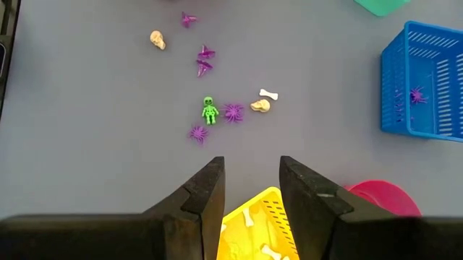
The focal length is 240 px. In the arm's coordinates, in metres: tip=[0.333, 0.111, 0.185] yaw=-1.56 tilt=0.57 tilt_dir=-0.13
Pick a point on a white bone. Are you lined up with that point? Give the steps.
White bone: pixel (264, 93)
Spot straight below the gripper: (227, 174)
Offset right in the picture ≈ 0.048 m
Offset up in the picture ≈ 0.106 m
Picture right, in the arm's axes = (cos(yaw), sin(yaw)) = (cos(-1.56), sin(-1.56)) = (0.011, -1.000)
Picture up, in the arm's axes = (-sin(yaw), cos(yaw)) = (1.000, 0.011)
Move = offset right × picture right + offset up × picture up = 0.048 × (0.011, -1.000) + 0.106 × (1.000, 0.011) = (0.107, -0.047) m
Goal = tip + move = (0.333, 0.111) + (0.107, -0.047) = (0.440, 0.064) m
Distance to move = √(0.107² + (-0.047)²) = 0.117 m
Lined up (within 0.02 m)? 0.117 ≥ 0.02, so no
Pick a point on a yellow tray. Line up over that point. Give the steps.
Yellow tray: pixel (244, 239)
Spot straight below the gripper: (227, 174)
Offset right in the picture ≈ 0.021 m
Offset up in the picture ≈ -0.077 m
Picture right, in the arm's axes = (cos(yaw), sin(yaw)) = (cos(-1.56), sin(-1.56)) = (0.011, -1.000)
Picture up, in the arm's axes = (-sin(yaw), cos(yaw)) = (1.000, 0.011)
Move = offset right × picture right + offset up × picture up = 0.021 × (0.011, -1.000) + (-0.077) × (1.000, 0.011) = (-0.077, -0.022) m
Goal = tip + move = (0.333, 0.111) + (-0.077, -0.022) = (0.256, 0.089) m
Distance to move = √((-0.077)² + (-0.022)²) = 0.080 m
Lined up already (within 0.02 m)? 0.080 ≥ 0.02, so no
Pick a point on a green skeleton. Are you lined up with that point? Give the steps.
Green skeleton: pixel (210, 111)
Spot straight below the gripper: (227, 174)
Offset right in the picture ≈ -0.023 m
Offset up in the picture ≈ 0.076 m
Picture right, in the arm's axes = (cos(yaw), sin(yaw)) = (cos(-1.56), sin(-1.56)) = (0.011, -1.000)
Picture up, in the arm's axes = (-sin(yaw), cos(yaw)) = (1.000, 0.011)
Move = offset right × picture right + offset up × picture up = -0.023 × (0.011, -1.000) + 0.076 × (1.000, 0.011) = (0.076, 0.024) m
Goal = tip + move = (0.333, 0.111) + (0.076, 0.024) = (0.409, 0.135) m
Distance to move = √(0.076² + 0.024²) = 0.080 m
Lined up (within 0.02 m)? 0.080 ≥ 0.02, so no
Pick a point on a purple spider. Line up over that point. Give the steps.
Purple spider: pixel (232, 108)
Spot straight below the gripper: (227, 174)
Offset right in the picture ≈ 0.005 m
Offset up in the picture ≈ 0.083 m
Picture right, in the arm's axes = (cos(yaw), sin(yaw)) = (cos(-1.56), sin(-1.56)) = (0.011, -1.000)
Picture up, in the arm's axes = (-sin(yaw), cos(yaw)) = (1.000, 0.011)
Move = offset right × picture right + offset up × picture up = 0.005 × (0.011, -1.000) + 0.083 × (1.000, 0.011) = (0.083, -0.004) m
Goal = tip + move = (0.333, 0.111) + (0.083, -0.004) = (0.416, 0.107) m
Distance to move = √(0.083² + (-0.004)²) = 0.083 m
Lined up already (within 0.02 m)? 0.083 ≥ 0.02, so no
